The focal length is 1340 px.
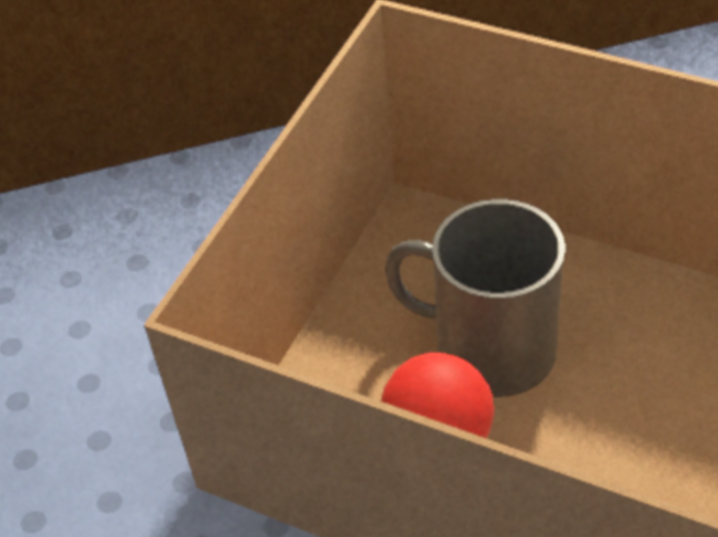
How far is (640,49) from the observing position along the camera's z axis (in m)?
1.105

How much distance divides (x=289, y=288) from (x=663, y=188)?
0.259 m

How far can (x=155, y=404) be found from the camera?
35.68 inches

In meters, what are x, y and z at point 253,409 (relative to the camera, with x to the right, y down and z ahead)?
(-0.059, 0.079, 0.745)

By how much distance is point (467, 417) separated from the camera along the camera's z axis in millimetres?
777

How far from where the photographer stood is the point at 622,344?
906 millimetres

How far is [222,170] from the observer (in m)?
1.051

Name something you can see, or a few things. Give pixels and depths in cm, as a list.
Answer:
- mug [491,264]: 90.3 cm

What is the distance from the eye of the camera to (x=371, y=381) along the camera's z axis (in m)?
0.901

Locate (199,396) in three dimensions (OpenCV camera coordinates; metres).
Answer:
(-0.091, 0.074, 0.763)

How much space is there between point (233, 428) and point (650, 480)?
0.873 ft

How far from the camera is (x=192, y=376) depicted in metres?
0.749

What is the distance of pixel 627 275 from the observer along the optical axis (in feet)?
3.101
